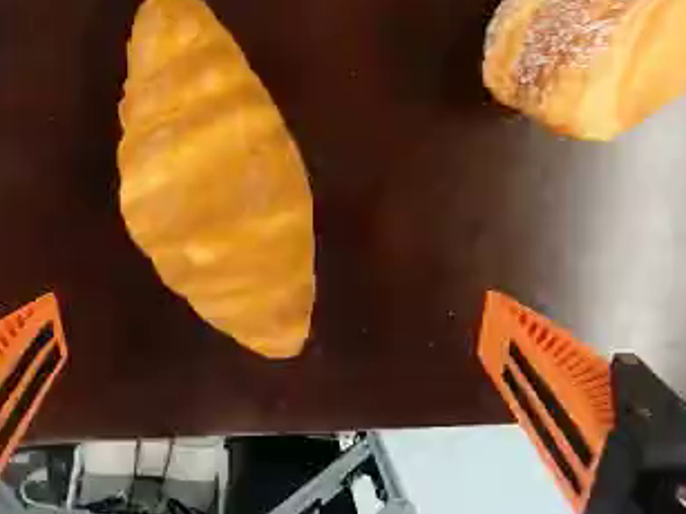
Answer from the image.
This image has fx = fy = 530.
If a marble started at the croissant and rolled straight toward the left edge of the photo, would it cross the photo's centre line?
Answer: no
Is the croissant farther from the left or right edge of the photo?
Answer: right
